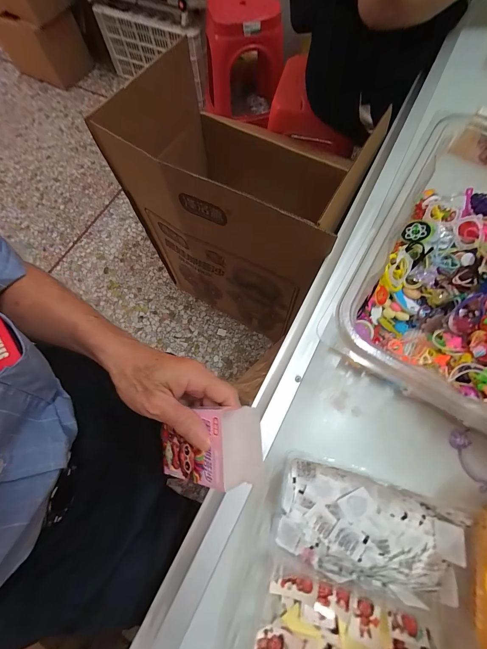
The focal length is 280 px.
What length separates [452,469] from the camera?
0.318m

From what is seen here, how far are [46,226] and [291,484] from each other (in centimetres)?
153.2

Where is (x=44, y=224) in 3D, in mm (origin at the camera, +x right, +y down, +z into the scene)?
(-931, -468, 1300)

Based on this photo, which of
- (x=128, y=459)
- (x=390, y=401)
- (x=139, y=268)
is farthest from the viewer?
(x=139, y=268)

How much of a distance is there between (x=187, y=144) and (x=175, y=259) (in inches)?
14.04

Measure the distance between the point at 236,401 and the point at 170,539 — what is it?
269mm

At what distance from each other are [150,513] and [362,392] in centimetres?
33.9

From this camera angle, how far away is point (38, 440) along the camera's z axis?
0.276 metres

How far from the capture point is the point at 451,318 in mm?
352

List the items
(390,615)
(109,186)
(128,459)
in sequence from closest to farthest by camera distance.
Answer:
(390,615) < (128,459) < (109,186)

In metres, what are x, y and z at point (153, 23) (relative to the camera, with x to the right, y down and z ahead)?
(-0.385, -1.292, 1.190)

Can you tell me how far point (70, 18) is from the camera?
1.470 metres

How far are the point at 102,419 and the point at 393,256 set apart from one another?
47.9 cm

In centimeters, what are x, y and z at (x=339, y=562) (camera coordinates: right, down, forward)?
(9.4, 23.4, 27.3)

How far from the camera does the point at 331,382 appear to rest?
36.0cm

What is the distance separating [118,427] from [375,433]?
14.08 inches

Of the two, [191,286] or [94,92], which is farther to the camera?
[94,92]

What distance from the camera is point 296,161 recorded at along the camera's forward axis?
775mm

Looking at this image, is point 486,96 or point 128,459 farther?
point 486,96

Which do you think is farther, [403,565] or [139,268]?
[139,268]

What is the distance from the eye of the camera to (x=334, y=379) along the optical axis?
360 millimetres

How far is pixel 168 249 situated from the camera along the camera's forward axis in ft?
2.862

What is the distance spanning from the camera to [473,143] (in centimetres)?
44.5
